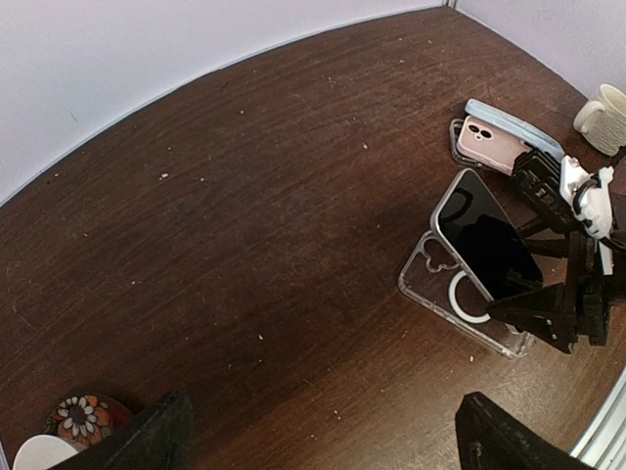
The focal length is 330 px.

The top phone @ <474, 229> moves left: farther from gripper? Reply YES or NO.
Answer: NO
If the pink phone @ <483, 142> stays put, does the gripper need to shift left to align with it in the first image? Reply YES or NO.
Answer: NO
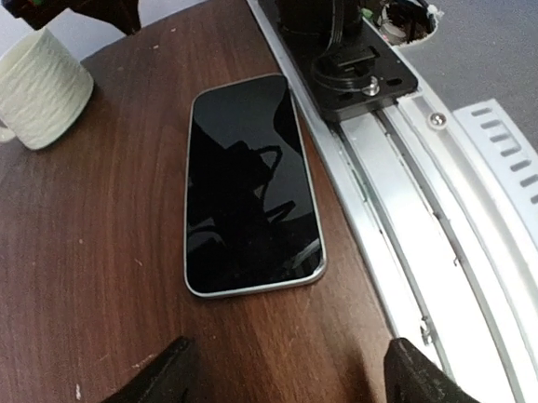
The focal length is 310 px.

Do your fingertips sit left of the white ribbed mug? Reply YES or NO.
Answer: NO
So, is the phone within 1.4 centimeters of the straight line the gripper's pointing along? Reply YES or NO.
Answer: NO
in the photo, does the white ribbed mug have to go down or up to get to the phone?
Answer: down
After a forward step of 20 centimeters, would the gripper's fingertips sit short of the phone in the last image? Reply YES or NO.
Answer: NO
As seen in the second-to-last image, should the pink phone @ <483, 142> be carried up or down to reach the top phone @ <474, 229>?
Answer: down
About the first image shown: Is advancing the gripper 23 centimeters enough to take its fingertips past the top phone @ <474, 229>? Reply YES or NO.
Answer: YES
